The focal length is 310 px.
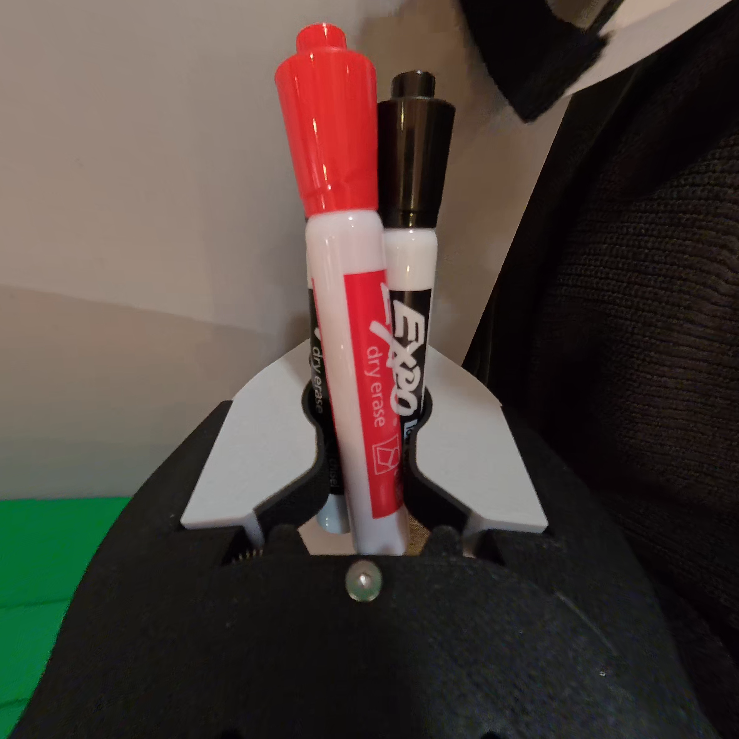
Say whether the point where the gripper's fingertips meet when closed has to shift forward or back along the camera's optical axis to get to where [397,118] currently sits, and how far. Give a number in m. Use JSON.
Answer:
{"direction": "back", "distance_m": 0.082}

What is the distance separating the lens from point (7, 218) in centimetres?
9.8

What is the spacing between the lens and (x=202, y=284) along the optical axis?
0.401 ft

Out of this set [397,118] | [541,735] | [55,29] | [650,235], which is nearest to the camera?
[541,735]

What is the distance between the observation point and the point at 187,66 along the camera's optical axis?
0.321ft

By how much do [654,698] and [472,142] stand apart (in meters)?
0.17

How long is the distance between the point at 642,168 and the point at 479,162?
0.11 meters

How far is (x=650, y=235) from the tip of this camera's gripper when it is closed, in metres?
0.17

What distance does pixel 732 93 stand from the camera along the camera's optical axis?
160mm

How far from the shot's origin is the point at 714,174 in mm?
152

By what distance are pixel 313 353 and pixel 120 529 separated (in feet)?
0.18

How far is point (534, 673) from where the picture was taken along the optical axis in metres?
0.04

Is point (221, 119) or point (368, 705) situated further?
point (221, 119)

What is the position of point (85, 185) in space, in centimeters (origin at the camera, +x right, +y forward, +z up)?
(-9.2, 10.1, 6.0)

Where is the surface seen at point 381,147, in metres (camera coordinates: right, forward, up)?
(0.003, 0.067, 0.048)

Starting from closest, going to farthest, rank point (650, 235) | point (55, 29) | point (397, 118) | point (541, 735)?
point (541, 735) → point (397, 118) → point (55, 29) → point (650, 235)

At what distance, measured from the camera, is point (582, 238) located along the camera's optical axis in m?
0.19

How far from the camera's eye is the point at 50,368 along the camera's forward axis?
116mm

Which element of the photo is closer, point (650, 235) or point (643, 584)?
point (643, 584)

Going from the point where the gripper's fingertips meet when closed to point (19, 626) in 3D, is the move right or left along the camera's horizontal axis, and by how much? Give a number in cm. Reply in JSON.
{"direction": "left", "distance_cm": 9.8}

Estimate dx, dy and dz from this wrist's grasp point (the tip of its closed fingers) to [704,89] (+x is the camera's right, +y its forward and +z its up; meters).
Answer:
(0.183, 0.023, 0.142)

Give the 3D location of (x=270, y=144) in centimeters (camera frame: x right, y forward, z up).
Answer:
(-3.6, 11.2, 8.1)

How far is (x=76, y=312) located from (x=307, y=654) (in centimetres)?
13.4

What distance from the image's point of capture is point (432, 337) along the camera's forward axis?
16.4 centimetres

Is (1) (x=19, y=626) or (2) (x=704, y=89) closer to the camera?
(1) (x=19, y=626)

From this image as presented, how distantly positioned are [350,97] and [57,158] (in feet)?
0.34

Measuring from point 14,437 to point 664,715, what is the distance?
0.642 ft
